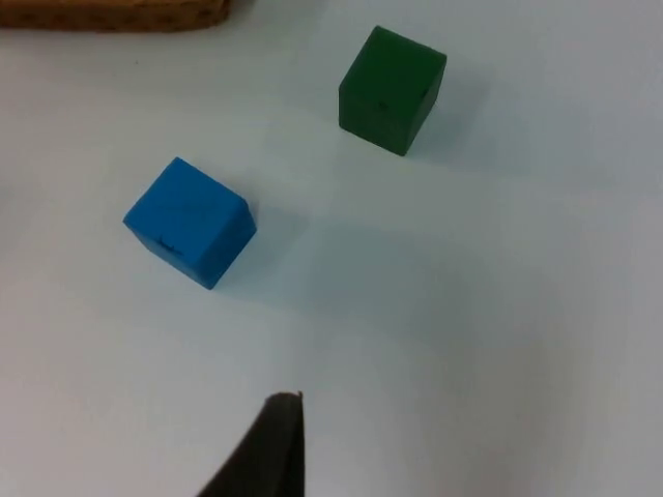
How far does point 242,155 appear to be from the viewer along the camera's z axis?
0.408 meters

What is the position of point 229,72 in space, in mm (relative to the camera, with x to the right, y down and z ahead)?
(-68, -131, 428)

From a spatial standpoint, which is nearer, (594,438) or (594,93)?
(594,438)

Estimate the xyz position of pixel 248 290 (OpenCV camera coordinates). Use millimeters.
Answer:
(-49, 14, 380)

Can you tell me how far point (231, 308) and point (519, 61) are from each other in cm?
25.0

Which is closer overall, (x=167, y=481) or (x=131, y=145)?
(x=167, y=481)

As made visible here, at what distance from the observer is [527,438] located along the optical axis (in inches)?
13.72

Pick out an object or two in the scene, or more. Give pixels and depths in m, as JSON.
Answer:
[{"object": "blue cube", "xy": [190, 221], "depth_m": 0.345}, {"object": "green cube", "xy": [391, 89], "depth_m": 0.365}]

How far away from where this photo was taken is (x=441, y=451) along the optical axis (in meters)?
0.348

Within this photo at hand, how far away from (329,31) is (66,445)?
0.311 m

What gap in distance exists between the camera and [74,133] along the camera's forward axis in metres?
0.417

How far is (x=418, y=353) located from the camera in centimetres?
36.5

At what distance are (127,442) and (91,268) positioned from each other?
10.7 cm

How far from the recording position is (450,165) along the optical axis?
1.319 ft

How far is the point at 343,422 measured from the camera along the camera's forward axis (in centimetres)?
35.4

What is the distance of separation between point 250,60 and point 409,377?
0.778ft

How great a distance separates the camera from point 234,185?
402mm
